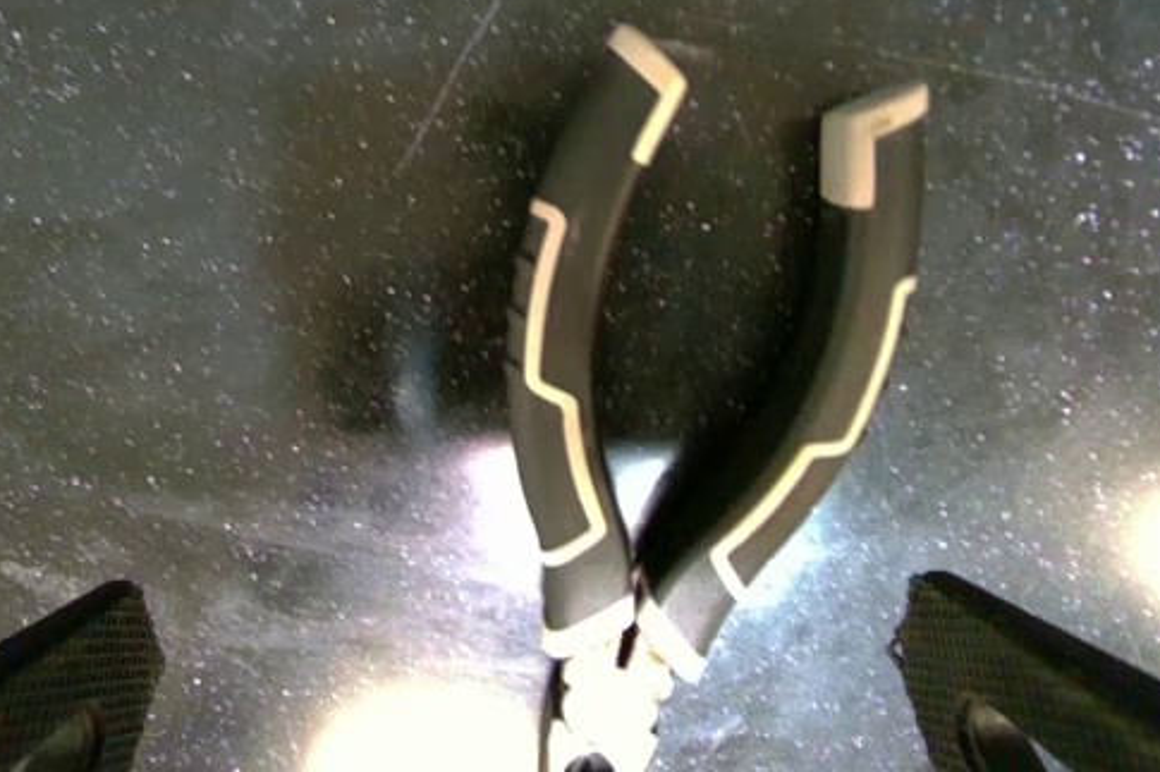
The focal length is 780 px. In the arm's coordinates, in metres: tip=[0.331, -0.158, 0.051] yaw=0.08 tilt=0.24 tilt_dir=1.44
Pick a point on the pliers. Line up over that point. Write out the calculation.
Pliers: at (639, 603)
Going straight down, the gripper lands at: (514, 495)
Offset right in the picture: about 0.021 m
Offset up in the picture: about -0.013 m
Picture right, in the arm's axes = (cos(yaw), sin(yaw)) = (cos(0.08), sin(0.08)) = (0.997, 0.080)
Picture up, in the arm's axes = (-sin(yaw), cos(yaw)) = (-0.080, 0.997)
Move = offset right * picture right + offset up * picture up = 0.021 * (0.997, 0.080) + (-0.013) * (-0.080, 0.997) = (0.022, -0.011) m
Goal = tip + move = (0.331, -0.158) + (0.022, -0.011) = (0.353, -0.169) m
Distance to move = sqrt(0.022^2 + (-0.011)^2) = 0.025 m
Already lined up (within 0.02 m)? 0.025 >= 0.02, so no
